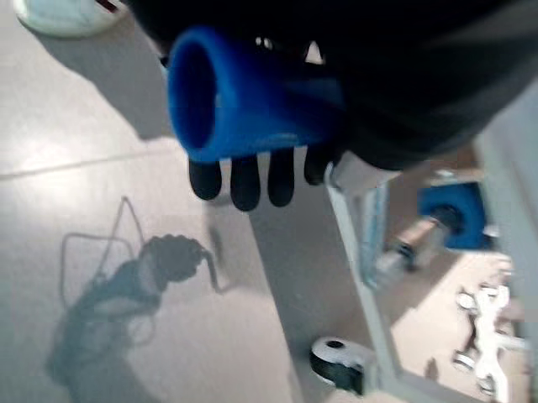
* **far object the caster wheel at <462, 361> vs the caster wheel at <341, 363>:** The caster wheel at <462, 361>
